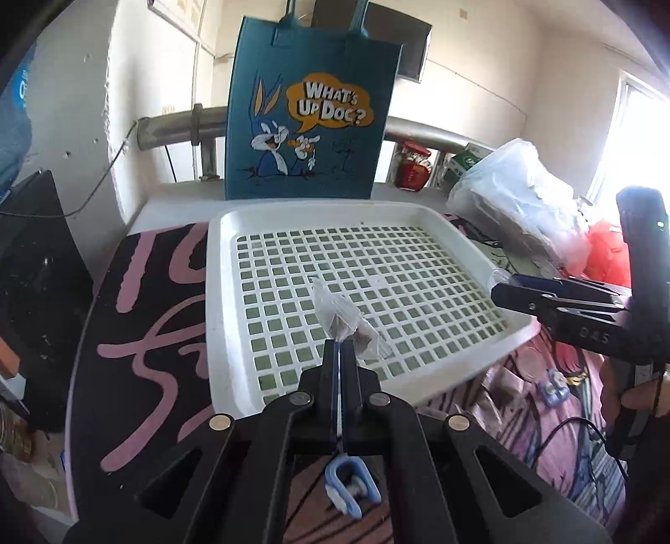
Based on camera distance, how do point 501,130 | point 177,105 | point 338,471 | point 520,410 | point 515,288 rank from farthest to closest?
point 501,130, point 177,105, point 520,410, point 515,288, point 338,471

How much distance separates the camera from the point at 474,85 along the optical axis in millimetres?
1323

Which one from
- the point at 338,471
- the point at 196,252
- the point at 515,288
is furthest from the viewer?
the point at 196,252

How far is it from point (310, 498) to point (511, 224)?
0.488 meters

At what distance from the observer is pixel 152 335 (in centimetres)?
17.5

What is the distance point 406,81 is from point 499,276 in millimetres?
1687

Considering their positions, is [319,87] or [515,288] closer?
[515,288]

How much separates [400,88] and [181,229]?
1.649 metres

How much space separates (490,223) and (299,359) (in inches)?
16.35

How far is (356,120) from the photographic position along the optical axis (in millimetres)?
358

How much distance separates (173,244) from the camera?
10.23 inches

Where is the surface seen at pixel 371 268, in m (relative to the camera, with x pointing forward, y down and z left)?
(0.275, -0.014, -0.038)

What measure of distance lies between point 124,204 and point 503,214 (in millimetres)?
646

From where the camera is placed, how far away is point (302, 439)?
66mm

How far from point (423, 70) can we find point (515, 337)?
5.626 ft

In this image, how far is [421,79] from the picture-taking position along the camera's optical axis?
1246 millimetres

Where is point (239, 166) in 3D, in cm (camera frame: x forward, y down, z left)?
(34.8, -17.6, 14.9)

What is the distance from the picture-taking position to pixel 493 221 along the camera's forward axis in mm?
397

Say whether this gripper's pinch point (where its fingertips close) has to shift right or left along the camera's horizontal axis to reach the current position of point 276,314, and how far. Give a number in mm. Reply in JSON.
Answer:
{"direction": "left", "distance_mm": 50}

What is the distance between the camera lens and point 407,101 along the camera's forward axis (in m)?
1.343

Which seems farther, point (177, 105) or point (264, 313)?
point (177, 105)

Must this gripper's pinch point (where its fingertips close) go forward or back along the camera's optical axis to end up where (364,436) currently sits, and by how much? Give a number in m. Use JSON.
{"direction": "back", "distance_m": 0.063}

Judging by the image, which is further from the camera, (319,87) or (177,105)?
(177,105)

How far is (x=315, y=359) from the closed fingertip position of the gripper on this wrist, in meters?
0.059

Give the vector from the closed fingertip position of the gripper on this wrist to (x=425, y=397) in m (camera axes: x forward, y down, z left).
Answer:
(0.015, 0.040, -0.057)

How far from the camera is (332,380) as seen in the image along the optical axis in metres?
0.091

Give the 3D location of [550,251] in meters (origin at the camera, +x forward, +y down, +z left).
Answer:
(0.354, -0.054, -0.396)
